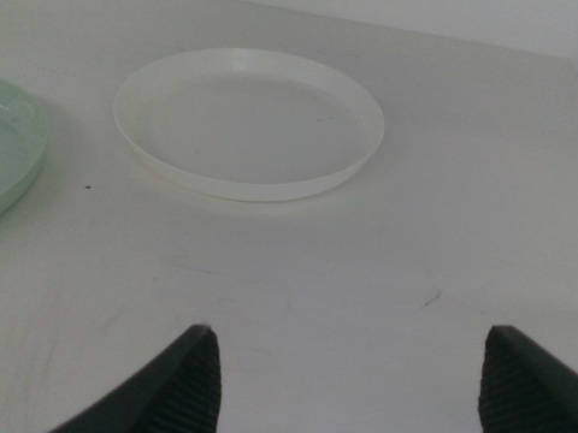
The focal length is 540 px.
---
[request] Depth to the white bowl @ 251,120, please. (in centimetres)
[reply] about 41.0 cm
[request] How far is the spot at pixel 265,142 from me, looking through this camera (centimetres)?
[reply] about 39.3 cm
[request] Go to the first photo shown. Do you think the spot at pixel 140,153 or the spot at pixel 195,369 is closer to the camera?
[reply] the spot at pixel 195,369
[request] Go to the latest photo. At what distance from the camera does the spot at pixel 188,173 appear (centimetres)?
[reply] about 33.3 cm
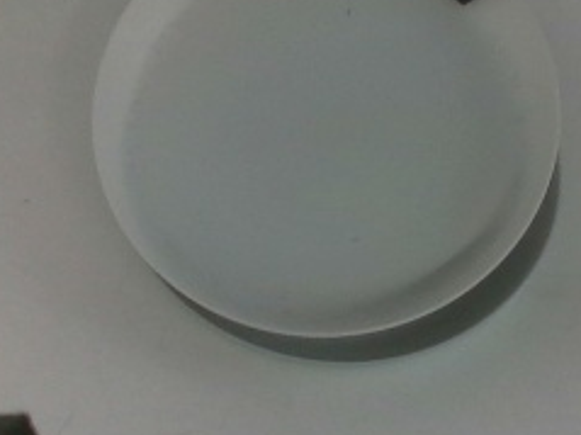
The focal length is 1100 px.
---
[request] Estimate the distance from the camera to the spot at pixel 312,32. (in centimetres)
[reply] about 52.8 cm
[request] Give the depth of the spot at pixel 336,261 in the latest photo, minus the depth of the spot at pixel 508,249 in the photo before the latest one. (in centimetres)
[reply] 13.3 cm
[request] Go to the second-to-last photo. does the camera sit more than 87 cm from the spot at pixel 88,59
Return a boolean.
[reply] false
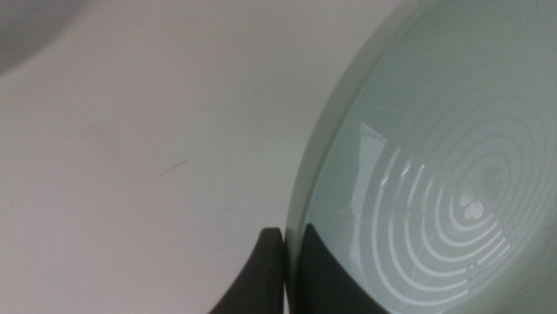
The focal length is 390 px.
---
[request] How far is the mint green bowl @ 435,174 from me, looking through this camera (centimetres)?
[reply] about 12.4 cm
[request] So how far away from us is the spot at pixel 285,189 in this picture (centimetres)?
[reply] about 24.3 cm
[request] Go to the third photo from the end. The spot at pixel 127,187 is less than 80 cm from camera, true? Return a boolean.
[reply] true
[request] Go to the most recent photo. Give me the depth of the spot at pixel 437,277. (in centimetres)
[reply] about 14.1 cm
